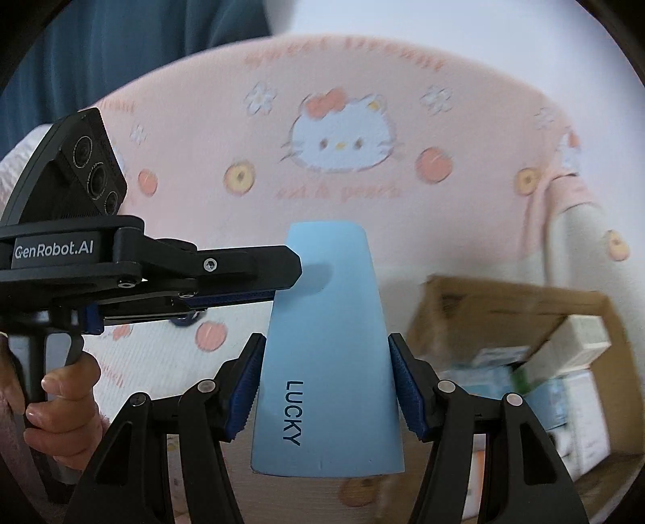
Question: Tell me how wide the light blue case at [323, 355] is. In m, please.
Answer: I'd say 0.055 metres.

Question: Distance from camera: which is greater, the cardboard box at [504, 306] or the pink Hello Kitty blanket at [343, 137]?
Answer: I think the pink Hello Kitty blanket.

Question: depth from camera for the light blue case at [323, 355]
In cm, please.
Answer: It's roughly 10.3 centimetres from the lens.

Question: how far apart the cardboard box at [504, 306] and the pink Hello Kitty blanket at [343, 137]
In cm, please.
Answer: That's roughly 35.0 centimetres.

